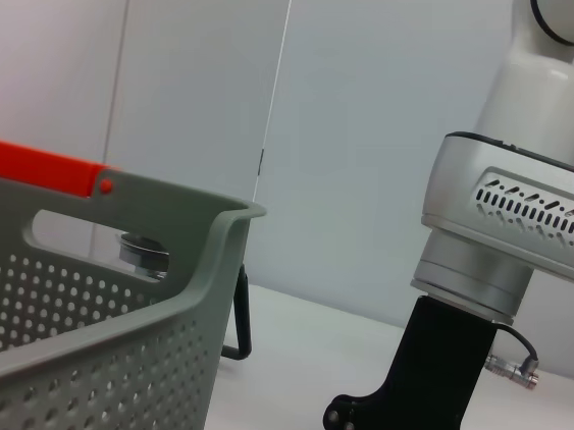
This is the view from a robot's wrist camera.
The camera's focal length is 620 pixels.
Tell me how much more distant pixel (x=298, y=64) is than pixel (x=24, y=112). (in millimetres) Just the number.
430
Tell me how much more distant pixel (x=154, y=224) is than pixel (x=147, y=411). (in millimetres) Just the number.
115
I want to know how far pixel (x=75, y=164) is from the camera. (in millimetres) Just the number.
404
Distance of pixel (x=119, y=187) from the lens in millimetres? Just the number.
392
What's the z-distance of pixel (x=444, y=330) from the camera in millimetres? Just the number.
362
